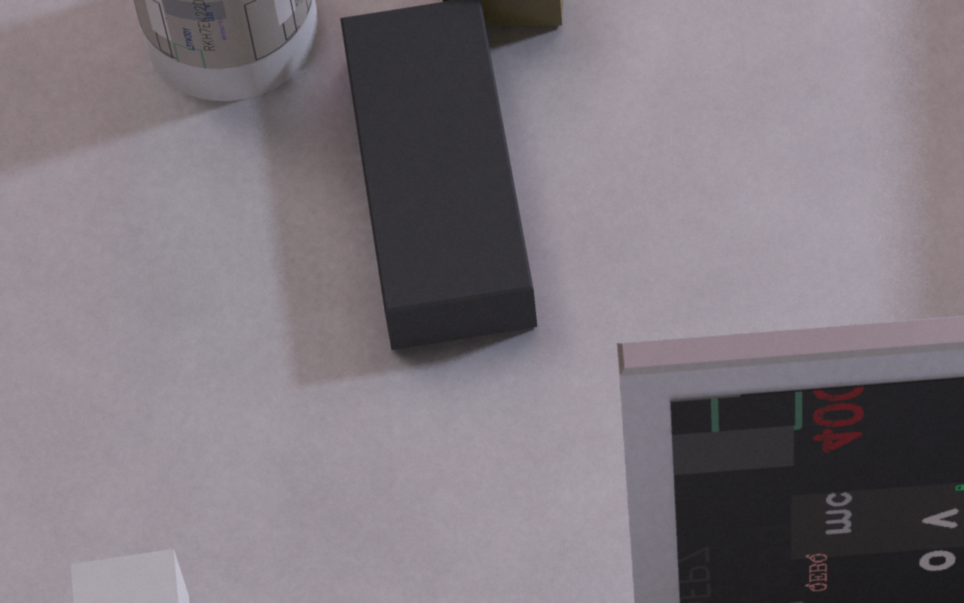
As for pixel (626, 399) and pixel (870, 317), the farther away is pixel (870, 317).
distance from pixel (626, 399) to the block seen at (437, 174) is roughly 0.261 meters
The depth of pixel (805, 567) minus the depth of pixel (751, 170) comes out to -0.229 meters.
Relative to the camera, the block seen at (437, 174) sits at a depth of 0.834 meters.
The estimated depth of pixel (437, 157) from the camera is 0.837 meters.
